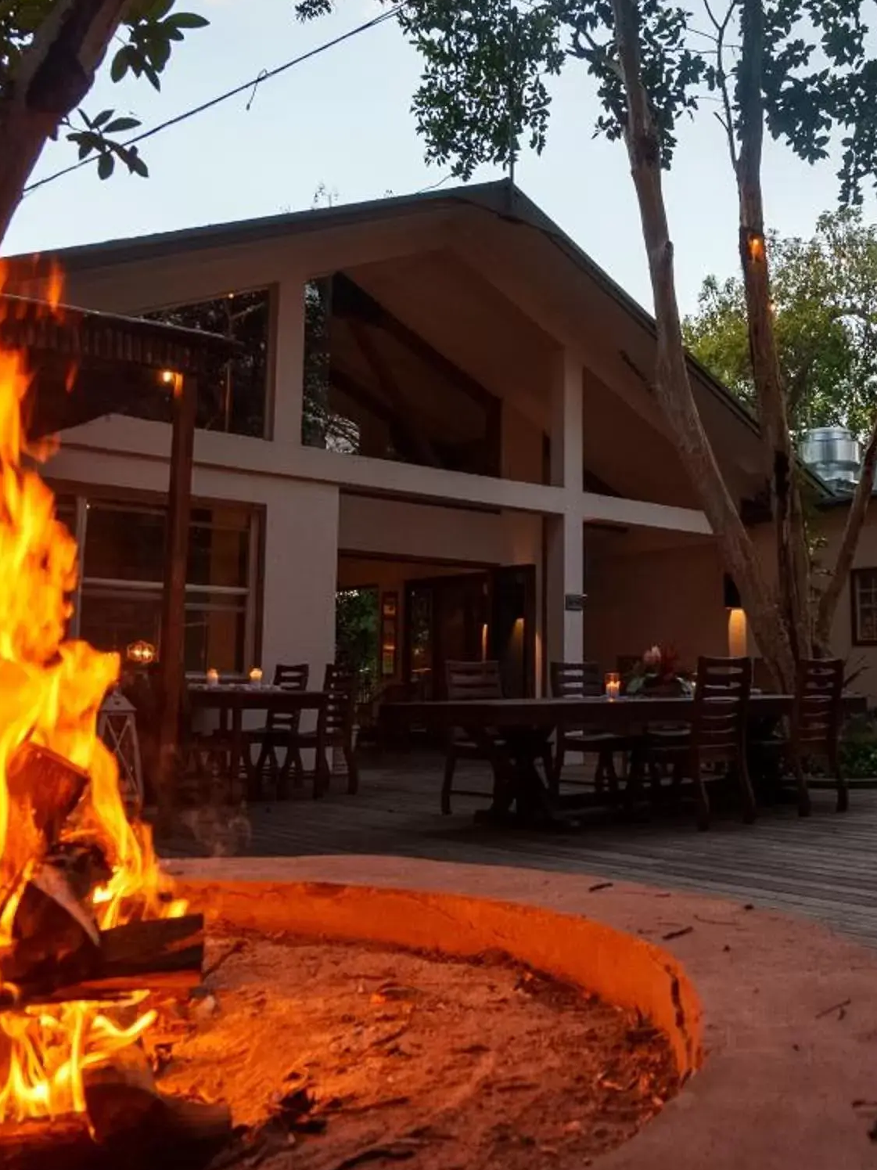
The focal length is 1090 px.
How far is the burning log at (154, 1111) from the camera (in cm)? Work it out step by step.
Opposite edges: (84, 1110), (230, 1113)
Real size ≈ 19.4 cm
Apparent size = √((230 - 84)² + (1113 - 1110)²) = 146 px
Distance from the camera = focal length · real size / apparent size = 1090 · 19.4 / 146 = 144.8 cm
